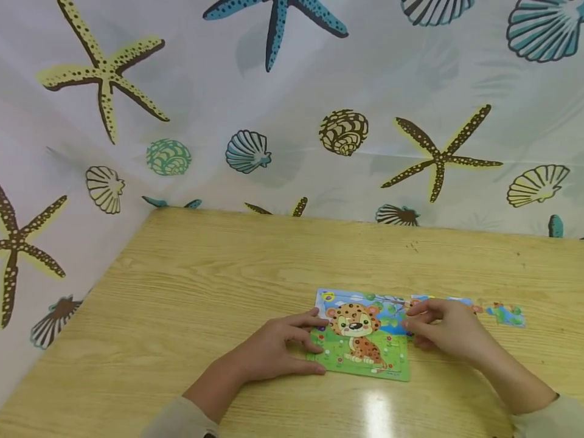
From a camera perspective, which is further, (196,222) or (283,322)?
(196,222)

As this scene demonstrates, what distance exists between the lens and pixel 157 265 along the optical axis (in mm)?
616

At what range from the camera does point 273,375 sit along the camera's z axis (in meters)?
0.43

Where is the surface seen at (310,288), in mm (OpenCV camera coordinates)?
(34, 135, 568)

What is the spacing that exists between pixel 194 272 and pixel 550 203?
688 mm

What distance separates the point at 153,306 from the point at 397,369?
1.314ft

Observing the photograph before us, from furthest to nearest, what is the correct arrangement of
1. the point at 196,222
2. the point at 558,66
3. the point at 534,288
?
the point at 196,222 → the point at 534,288 → the point at 558,66

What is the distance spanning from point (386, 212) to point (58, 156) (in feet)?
1.90

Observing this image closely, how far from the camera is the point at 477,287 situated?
566mm

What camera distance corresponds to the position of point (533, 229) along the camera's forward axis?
2.111 ft

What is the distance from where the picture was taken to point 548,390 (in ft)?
1.13

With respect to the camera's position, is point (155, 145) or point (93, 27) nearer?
point (93, 27)

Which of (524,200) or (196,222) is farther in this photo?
(196,222)

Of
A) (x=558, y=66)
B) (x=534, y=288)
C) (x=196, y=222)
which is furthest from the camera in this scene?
(x=196, y=222)

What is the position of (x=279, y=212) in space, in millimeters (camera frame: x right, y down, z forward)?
(-26, -17, 723)

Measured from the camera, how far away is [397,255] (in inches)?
24.63

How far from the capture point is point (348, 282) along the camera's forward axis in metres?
0.57

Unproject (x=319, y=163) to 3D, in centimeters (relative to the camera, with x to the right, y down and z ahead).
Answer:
(5.2, -11.6, 60.2)

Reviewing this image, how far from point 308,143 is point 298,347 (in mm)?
371

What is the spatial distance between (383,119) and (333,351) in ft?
1.34

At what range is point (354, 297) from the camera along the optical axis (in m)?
0.55

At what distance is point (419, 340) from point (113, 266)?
21.84 inches

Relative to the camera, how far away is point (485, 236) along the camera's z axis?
0.66 meters
